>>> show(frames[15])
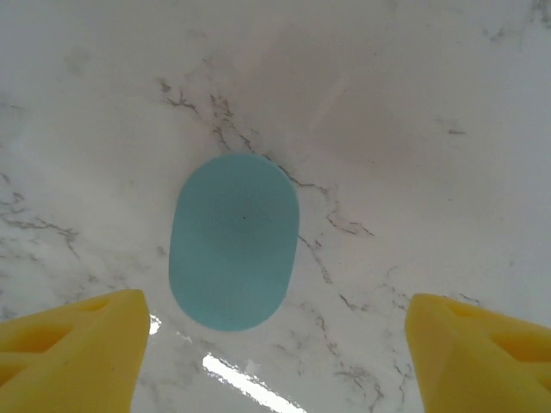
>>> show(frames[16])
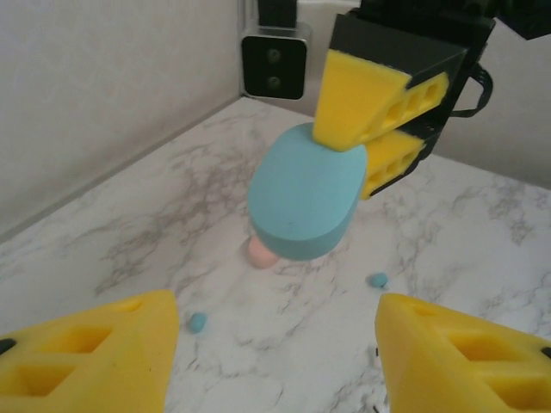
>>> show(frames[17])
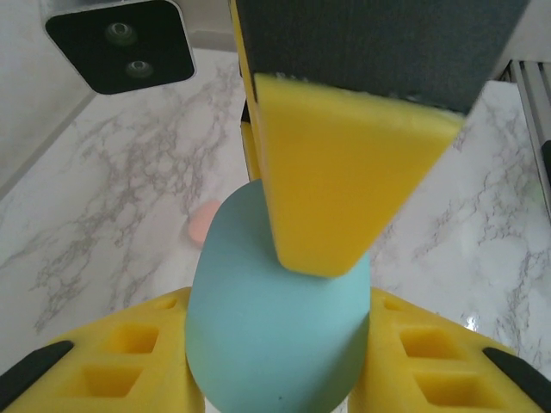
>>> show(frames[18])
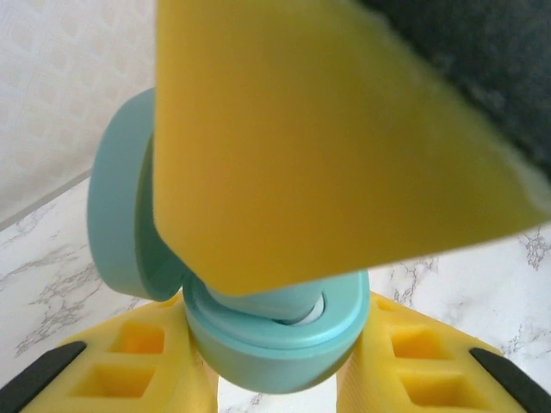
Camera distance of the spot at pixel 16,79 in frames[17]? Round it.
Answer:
49 cm.
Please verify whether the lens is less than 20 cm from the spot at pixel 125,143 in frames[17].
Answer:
Nope.
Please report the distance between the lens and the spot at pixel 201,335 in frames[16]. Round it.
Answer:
36 cm.
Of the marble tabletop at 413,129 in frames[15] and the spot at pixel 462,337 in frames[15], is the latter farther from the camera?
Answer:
Nope.
